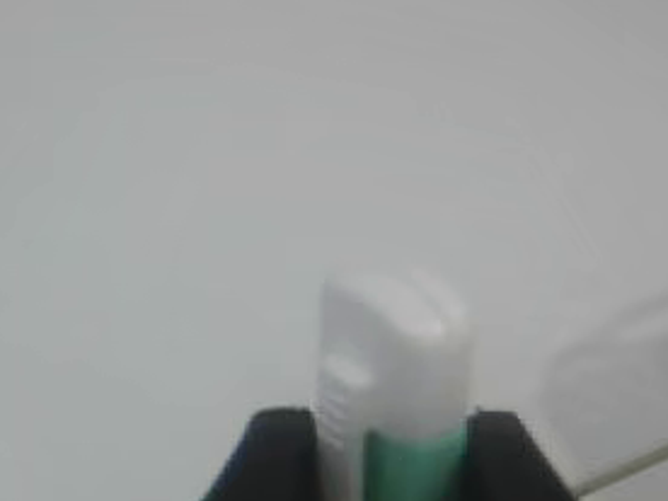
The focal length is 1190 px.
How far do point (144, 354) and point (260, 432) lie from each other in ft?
1.005

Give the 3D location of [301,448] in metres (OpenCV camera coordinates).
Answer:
(-0.003, 0.018, 0.109)

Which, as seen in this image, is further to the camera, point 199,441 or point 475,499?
point 199,441

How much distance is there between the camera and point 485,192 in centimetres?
50.0

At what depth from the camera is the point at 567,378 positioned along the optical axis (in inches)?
15.55

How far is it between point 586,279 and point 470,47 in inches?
8.66

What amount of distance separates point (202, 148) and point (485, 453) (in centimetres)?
44.2

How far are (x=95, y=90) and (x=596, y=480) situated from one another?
0.342 m

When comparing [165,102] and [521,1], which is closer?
[165,102]

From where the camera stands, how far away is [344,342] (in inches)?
4.09

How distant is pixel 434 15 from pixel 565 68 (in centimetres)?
9.7

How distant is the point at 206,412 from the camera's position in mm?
388

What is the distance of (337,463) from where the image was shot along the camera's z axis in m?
0.106

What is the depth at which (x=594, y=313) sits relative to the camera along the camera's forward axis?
0.425m

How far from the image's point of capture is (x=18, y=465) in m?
0.371

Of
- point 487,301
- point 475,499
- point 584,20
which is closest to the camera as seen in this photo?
point 475,499

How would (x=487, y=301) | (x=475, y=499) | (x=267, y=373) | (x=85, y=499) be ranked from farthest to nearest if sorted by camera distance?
(x=487, y=301) > (x=267, y=373) > (x=85, y=499) > (x=475, y=499)

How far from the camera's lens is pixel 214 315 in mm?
431

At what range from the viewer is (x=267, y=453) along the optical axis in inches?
4.26

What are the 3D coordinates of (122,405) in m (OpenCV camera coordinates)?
(-0.069, 0.050, 0.393)

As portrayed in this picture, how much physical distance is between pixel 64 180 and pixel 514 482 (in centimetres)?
43.9

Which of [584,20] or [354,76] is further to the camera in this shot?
[584,20]

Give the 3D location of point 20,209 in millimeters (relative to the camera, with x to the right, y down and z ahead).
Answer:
(-130, -17, 497)
